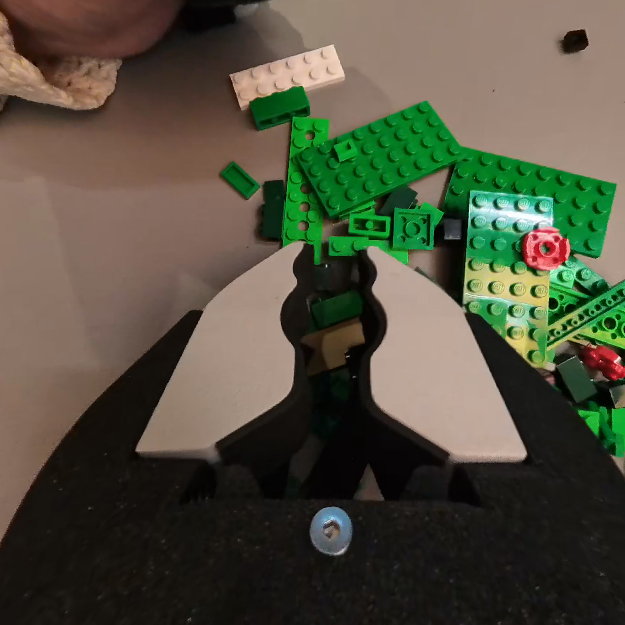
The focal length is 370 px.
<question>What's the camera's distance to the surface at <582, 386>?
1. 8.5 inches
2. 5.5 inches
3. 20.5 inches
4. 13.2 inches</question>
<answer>2</answer>
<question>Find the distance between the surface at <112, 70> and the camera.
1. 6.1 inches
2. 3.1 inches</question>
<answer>1</answer>
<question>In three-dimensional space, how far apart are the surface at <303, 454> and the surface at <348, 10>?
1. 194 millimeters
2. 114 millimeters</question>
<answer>1</answer>
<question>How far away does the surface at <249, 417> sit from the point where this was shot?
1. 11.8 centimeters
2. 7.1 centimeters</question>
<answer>2</answer>
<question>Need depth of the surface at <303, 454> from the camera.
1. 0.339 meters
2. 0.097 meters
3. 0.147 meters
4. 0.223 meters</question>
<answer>3</answer>
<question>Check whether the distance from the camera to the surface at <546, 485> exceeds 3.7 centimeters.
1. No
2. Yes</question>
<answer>2</answer>
